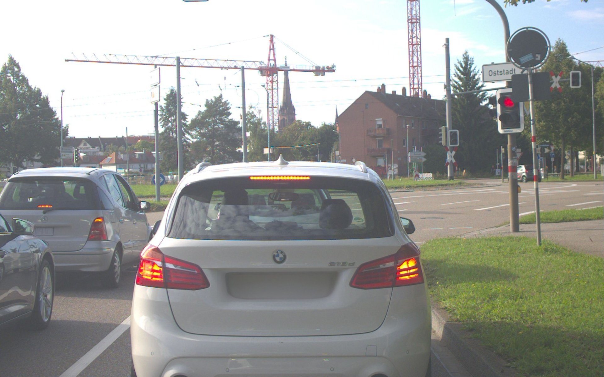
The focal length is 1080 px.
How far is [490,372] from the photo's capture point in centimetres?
754

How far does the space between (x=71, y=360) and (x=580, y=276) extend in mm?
6549

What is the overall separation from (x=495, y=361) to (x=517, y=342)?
0.39m

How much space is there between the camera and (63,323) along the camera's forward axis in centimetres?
1071

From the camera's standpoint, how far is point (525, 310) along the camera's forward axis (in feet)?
32.2

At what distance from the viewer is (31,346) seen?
30.8 ft

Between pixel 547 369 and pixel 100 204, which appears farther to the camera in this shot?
pixel 100 204

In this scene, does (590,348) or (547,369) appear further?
(590,348)

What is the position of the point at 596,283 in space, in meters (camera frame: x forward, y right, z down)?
(12.03, 3.31, 1.09)

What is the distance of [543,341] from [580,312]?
5.48 ft

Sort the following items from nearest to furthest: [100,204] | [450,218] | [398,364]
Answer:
1. [398,364]
2. [100,204]
3. [450,218]

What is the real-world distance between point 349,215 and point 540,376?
2062 millimetres

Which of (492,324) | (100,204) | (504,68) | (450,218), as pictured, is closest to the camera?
(492,324)

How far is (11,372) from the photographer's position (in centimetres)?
822

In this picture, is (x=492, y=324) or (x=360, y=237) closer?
(x=360, y=237)

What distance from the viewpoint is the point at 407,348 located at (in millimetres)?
5825

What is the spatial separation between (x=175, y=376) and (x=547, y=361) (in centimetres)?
289

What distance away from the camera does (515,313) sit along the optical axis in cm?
982

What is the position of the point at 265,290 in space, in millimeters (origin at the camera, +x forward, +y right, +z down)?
(5978, -191, 585)

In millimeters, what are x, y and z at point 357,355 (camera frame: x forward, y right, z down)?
(5776, 309, 913)

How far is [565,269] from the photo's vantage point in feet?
45.3

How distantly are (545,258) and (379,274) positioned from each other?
1004cm

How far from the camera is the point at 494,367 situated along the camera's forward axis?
25.4 ft
